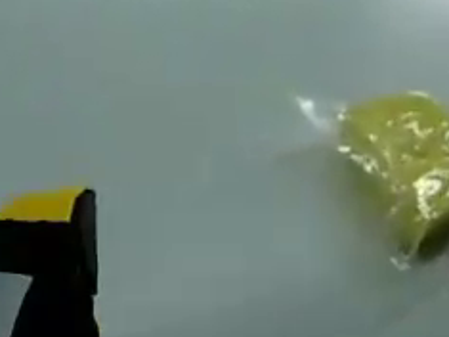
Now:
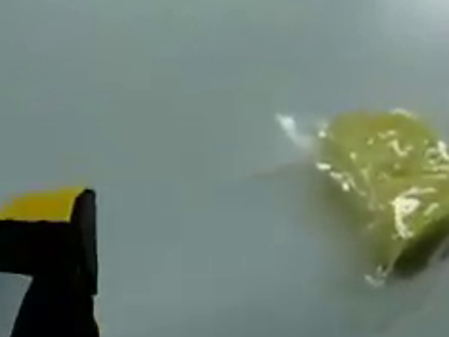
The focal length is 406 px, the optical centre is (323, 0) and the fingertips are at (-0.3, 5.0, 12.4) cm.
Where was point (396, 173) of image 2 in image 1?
[417, 155]
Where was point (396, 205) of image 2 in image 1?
[419, 187]
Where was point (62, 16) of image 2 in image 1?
[70, 6]
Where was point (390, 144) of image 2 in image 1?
[410, 126]
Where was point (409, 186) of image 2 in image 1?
[431, 167]
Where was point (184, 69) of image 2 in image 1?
[195, 57]
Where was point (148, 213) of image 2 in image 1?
[159, 201]
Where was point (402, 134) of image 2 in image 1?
[421, 116]
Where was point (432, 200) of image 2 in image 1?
out of view
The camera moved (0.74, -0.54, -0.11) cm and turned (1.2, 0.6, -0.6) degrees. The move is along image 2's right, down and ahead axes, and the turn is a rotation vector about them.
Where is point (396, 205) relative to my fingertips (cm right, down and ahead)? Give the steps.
In image 1: (419, 187)
Lens distortion: too large to triangulate
Depth ≈ 19.8 cm
Right of the camera ≈ 3.9 cm
Down from the camera ≈ 11.1 cm
From the fingertips = (right, down, depth) - fingertips = (3.9, 11.1, 19.8) - (-0.3, 5.0, 12.4) = (4.2, 6.1, 7.4) cm
Between the fingers? no
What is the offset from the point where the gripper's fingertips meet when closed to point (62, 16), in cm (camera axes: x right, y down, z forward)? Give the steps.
In image 1: (70, 6)
Lens distortion: too large to triangulate
Depth ≈ 28.4 cm
Right of the camera ≈ -21.6 cm
Down from the camera ≈ 1.3 cm
From the fingertips = (right, down, depth) - fingertips = (-21.6, 1.3, 28.4) - (-0.3, 5.0, 12.4) = (-21.3, -3.7, 16.0) cm
Between the fingers? no
